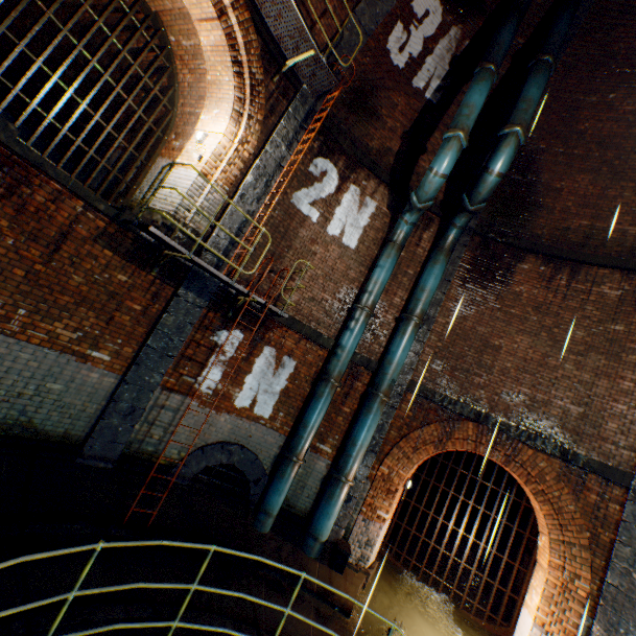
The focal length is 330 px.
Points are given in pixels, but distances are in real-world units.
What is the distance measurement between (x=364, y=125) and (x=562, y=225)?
620cm

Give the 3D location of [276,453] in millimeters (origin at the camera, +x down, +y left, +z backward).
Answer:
(3368, 1027, -8346)

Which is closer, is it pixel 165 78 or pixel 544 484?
pixel 544 484

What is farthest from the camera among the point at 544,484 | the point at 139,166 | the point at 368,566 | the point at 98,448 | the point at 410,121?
the point at 410,121

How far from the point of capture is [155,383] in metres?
6.94

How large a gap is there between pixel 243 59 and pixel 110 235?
15.0 feet

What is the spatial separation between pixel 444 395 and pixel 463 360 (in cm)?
108

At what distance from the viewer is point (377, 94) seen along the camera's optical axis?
30.2 ft

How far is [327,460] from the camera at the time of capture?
8529 millimetres

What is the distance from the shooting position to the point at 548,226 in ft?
30.7

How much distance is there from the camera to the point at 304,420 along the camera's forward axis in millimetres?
8058

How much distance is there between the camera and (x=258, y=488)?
802 centimetres

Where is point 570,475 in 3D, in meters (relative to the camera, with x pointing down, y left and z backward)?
(3.45, -5.53, -7.24)

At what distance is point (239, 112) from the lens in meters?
7.19

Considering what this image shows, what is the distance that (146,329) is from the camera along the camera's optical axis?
6.84m

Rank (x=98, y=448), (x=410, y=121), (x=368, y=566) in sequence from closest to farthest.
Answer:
1. (x=98, y=448)
2. (x=368, y=566)
3. (x=410, y=121)

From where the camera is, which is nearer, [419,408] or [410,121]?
[419,408]

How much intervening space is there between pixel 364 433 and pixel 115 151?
10522mm

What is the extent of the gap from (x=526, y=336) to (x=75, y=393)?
1024cm

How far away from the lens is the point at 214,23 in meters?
6.46

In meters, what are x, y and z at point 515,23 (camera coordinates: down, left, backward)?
(-7.18, -4.82, -7.98)

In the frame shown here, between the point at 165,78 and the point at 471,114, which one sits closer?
the point at 471,114

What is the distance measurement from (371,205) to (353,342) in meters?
3.99
